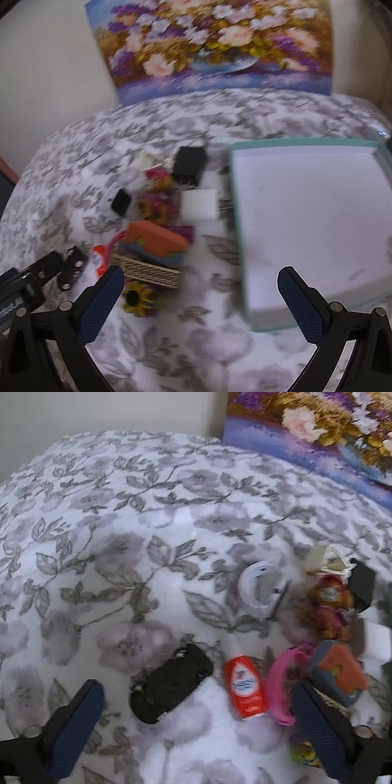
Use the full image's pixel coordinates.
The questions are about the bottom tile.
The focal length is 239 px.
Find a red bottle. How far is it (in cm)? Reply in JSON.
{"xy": [244, 685], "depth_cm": 18.3}
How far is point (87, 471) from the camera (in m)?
0.357
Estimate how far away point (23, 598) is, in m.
0.234
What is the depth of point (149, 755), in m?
0.172
